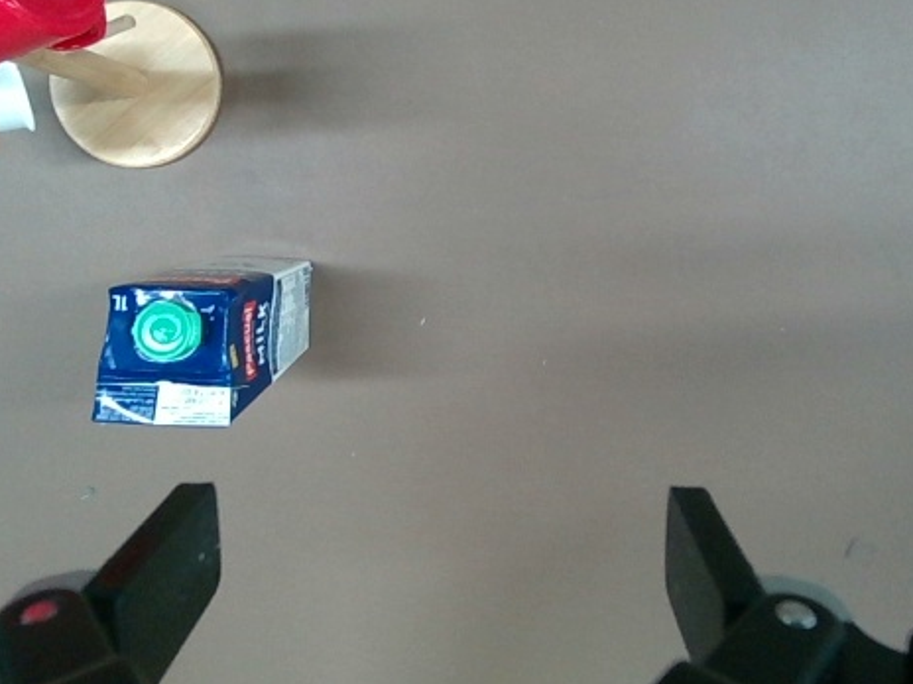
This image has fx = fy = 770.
<question>What gripper opening do I need for the green cap @ (166, 333)? Report lengths in cm. A rough figure will do. Say it as you would aloud.</question>
<answer>four centimetres</answer>
<question>Depth of the green cap @ (166, 333) from the viewer? Report lengths in cm. A rough figure will do. Say it as you would aloud.</question>
<answer>forty centimetres</answer>
